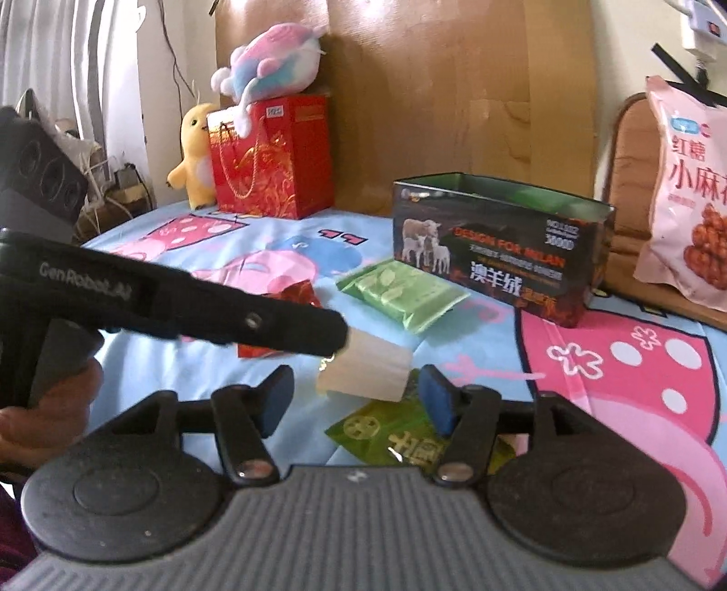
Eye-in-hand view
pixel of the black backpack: can't see any black backpack
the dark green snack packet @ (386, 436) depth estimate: 0.15 metres
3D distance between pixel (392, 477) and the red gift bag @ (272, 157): 0.50 metres
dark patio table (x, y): dark patio table not visible
